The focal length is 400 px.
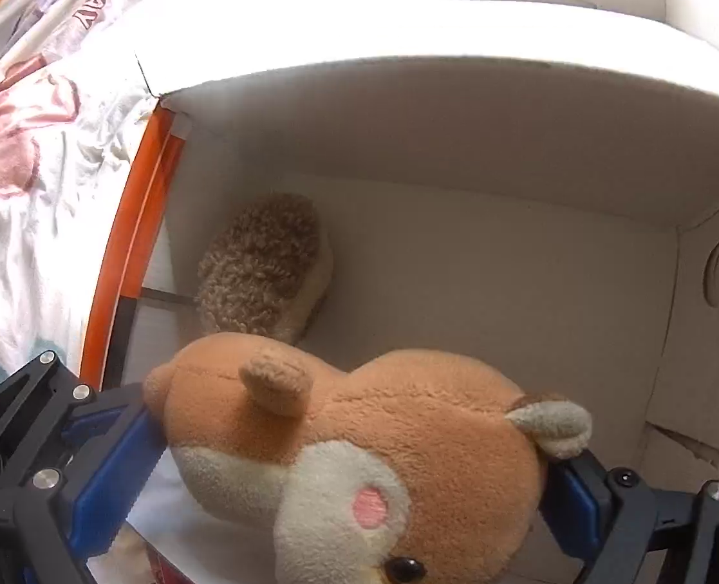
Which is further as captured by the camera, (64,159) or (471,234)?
(64,159)

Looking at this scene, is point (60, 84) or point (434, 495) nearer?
point (434, 495)

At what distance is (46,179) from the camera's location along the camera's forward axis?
292 mm

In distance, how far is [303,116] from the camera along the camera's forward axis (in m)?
0.159

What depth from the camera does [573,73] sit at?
9.3 centimetres

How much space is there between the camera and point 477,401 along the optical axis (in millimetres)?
79

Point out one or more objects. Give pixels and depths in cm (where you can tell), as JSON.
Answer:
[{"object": "rumpled floral bedsheet", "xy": [13, 173], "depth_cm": 27.5}, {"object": "shaggy plush hedgehog", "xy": [266, 264]}]

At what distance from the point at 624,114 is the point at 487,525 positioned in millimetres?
126

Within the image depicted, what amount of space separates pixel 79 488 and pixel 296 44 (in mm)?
147

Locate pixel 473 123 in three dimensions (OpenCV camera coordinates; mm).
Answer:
(43, -62, 133)

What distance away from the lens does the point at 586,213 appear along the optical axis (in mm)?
154

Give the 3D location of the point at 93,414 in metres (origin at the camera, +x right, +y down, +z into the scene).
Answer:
(-0.075, 0.036, 0.090)

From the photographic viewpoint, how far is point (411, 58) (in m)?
0.111

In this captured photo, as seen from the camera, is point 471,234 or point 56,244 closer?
point 471,234

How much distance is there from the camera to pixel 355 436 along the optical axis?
7.8cm

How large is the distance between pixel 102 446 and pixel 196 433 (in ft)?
0.078

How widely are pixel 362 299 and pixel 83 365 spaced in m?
0.139

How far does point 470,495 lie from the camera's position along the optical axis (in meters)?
0.070
